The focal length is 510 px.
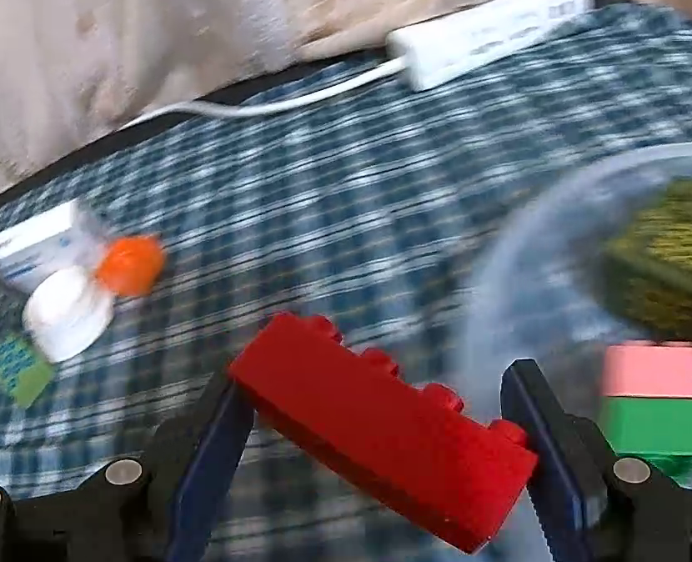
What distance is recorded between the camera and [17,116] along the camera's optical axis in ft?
1.449

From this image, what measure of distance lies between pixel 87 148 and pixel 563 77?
0.458 m

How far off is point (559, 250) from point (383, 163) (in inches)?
5.56

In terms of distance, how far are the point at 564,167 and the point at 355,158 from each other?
0.437 ft

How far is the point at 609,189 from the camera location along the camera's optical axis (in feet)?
0.678

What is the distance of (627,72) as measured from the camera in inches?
12.22

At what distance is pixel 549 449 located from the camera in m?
0.082

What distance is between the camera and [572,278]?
8.44 inches

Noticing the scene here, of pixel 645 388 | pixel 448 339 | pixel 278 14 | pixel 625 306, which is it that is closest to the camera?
pixel 645 388

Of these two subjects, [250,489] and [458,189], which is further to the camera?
[458,189]

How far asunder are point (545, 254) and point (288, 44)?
304 millimetres

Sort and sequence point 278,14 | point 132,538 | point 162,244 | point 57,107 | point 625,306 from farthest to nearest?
1. point 57,107
2. point 278,14
3. point 162,244
4. point 625,306
5. point 132,538

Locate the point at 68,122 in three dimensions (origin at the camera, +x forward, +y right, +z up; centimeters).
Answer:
(45.6, -28.9, 15.6)

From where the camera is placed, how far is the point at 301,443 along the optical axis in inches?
4.07

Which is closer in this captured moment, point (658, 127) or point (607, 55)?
point (658, 127)

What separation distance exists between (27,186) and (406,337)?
0.474 m

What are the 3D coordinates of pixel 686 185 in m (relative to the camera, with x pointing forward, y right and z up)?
(0.187, 0.149, 0.039)

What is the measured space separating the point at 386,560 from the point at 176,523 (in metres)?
0.115

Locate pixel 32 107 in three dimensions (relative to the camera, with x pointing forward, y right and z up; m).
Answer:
(0.436, -0.326, 0.169)

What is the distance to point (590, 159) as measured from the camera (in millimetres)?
262

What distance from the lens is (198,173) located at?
0.373m

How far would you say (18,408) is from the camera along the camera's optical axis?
259 millimetres

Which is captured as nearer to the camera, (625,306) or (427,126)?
(625,306)
